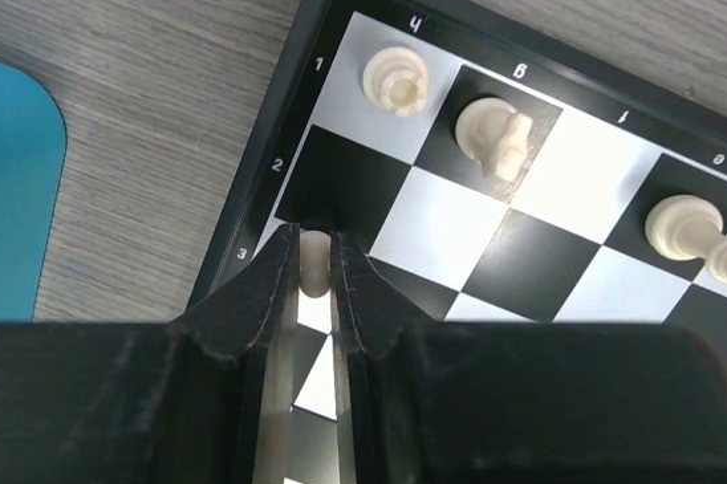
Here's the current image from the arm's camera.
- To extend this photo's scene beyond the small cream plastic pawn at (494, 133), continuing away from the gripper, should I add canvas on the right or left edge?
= right
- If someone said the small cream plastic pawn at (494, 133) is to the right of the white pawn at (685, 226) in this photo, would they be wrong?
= yes
